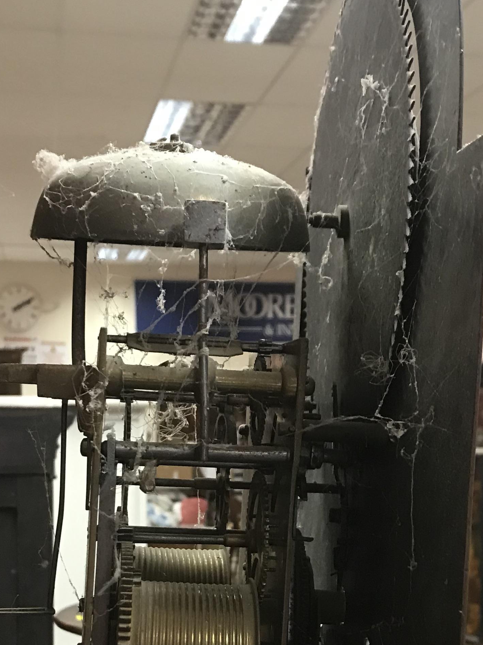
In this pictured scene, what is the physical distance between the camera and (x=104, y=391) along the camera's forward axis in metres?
1.11

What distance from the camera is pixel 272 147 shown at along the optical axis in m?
6.37

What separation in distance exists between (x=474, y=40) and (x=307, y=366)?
11.4 feet

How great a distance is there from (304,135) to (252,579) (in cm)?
499

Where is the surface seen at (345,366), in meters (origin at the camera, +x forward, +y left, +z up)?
(1.40, -0.15, -0.06)

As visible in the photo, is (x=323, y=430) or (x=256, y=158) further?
(x=256, y=158)

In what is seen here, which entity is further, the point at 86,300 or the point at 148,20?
the point at 148,20

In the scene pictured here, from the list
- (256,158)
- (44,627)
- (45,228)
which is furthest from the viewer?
(256,158)

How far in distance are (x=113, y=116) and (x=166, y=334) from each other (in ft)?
14.9

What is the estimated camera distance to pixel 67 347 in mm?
7069

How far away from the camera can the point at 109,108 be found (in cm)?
549

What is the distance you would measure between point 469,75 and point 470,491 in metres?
4.44

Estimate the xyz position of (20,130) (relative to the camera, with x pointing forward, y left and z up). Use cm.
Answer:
(575, 124, 106)

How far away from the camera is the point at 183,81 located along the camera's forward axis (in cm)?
511

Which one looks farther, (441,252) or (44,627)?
(44,627)

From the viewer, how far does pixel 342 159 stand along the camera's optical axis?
150 cm

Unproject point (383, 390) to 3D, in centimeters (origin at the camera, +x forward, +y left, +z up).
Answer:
(121, -17, -8)

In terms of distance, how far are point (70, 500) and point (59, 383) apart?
251cm

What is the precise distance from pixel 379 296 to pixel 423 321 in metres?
0.16

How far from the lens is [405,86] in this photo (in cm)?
122

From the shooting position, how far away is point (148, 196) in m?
1.16

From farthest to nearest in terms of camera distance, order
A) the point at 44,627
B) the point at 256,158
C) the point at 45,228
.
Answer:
the point at 256,158 → the point at 44,627 → the point at 45,228

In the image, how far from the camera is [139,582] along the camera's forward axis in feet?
3.75
